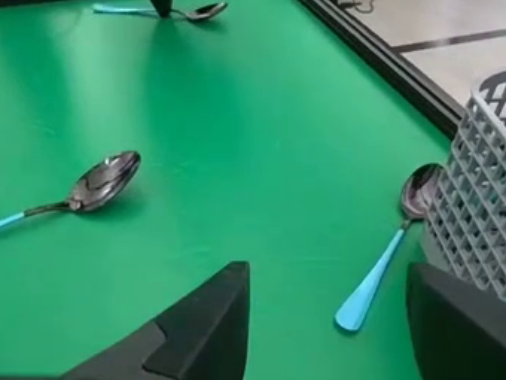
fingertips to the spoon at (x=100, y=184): 28.8 centimetres
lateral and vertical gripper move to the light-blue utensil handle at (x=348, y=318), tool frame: right 3.1 centimetres / down 12.7 centimetres
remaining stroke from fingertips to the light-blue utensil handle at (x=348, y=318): 16.7 centimetres
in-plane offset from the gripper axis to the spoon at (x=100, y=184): left 14.7 centimetres / down 6.2 centimetres
